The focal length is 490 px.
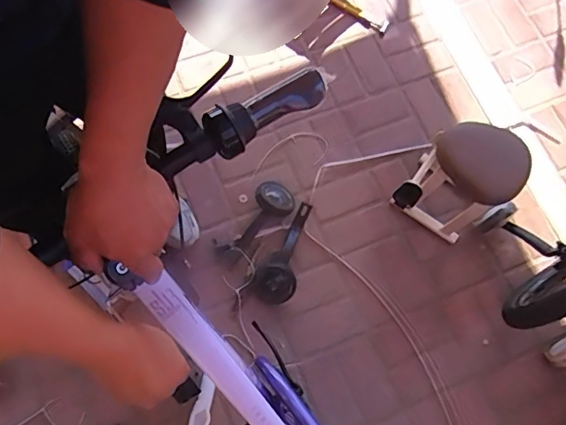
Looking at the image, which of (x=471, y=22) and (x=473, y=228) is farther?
(x=471, y=22)

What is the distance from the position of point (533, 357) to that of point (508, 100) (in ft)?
2.473

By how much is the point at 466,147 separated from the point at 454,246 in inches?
12.13

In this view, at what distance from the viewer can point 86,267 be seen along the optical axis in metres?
0.476

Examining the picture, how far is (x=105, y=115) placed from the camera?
39.9 cm

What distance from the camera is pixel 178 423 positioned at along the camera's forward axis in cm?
113.3

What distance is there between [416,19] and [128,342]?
4.938 feet

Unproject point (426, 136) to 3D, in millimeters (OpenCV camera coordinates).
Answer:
(408, -217, 1450)

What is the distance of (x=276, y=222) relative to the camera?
1318 millimetres

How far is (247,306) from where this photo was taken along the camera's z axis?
122.8cm

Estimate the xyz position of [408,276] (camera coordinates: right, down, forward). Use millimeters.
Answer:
(340, 175, 1363)

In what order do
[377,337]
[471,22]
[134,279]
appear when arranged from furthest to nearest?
[471,22] > [377,337] > [134,279]

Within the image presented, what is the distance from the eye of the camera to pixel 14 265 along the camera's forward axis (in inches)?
14.72

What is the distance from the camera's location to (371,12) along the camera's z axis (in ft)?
5.224

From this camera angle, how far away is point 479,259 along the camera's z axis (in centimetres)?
136.2

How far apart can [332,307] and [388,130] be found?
1.772ft

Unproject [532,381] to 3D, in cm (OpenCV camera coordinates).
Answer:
(61.2, 41.7, 124.5)

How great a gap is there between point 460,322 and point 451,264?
6.29 inches

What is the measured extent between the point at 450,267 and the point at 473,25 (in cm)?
79.6

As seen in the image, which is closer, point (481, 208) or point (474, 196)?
point (474, 196)

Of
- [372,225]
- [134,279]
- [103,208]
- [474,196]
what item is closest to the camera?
[103,208]

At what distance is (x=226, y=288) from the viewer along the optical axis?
1.267 meters

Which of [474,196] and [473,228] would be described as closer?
[474,196]
